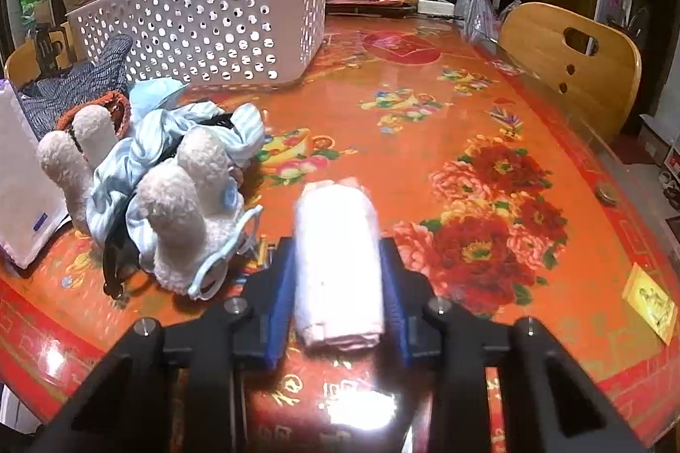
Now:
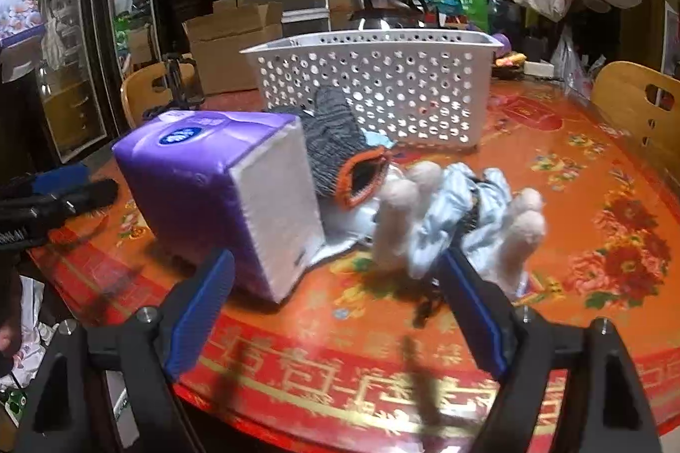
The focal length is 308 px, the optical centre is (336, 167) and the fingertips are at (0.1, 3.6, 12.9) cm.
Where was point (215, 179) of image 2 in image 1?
out of view
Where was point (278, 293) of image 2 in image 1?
[21, 258]
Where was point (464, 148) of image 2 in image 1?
[282, 85]
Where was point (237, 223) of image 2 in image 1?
out of view
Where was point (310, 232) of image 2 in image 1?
[48, 196]
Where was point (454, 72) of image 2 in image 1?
out of view
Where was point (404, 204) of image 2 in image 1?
[50, 161]
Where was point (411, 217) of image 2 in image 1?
[76, 175]
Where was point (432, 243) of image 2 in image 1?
[109, 206]
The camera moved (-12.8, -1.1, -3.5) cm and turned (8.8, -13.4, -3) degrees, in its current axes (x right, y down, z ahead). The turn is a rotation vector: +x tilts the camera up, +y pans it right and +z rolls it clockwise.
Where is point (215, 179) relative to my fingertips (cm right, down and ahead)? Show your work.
In image 1: out of view, so can't triangulate
Estimated depth ~ 12.5 cm
Right of the camera ~ -5.2 cm
Down from the camera ~ 0.5 cm
From the fingertips = (right, down, depth) - fingertips = (-5.2, 0.5, 12.5) - (0.1, 3.6, 12.9) = (-5.3, -3.1, -0.4) cm
Between the fingers? no
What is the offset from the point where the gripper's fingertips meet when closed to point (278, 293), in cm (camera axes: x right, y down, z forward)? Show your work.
In image 1: (21, 258)
Lens distortion: too large to triangulate
Estimated depth ~ 16.7 cm
Right of the camera ~ -3.4 cm
Down from the camera ~ 7.4 cm
From the fingertips = (right, down, depth) - fingertips = (-3.4, 7.4, 16.7) - (0.1, 3.6, 12.9) = (-3.5, 3.8, 3.8) cm
Between the fingers? no
